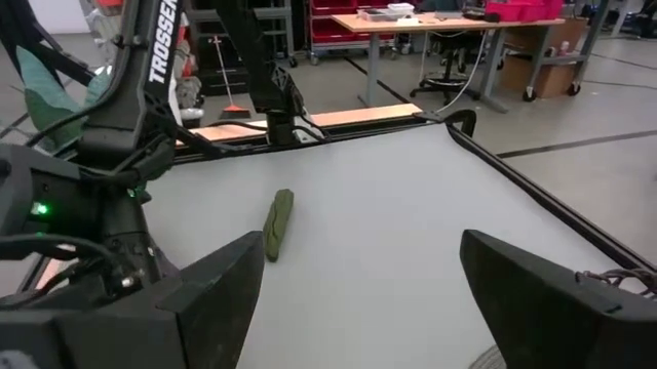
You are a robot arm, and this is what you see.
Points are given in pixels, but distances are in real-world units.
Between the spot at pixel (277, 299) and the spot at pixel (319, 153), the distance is thirty-four centimetres.
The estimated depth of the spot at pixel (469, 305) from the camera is thirty-eight centimetres.
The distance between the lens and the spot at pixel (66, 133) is forty-one centimetres.
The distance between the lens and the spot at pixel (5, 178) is twenty centimetres.
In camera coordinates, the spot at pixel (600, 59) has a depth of four hundred eight centimetres.
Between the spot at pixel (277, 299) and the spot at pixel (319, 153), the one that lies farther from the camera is the spot at pixel (319, 153).
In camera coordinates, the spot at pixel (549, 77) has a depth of three hundred two centimetres.
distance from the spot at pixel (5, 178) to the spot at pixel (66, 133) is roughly twenty-five centimetres
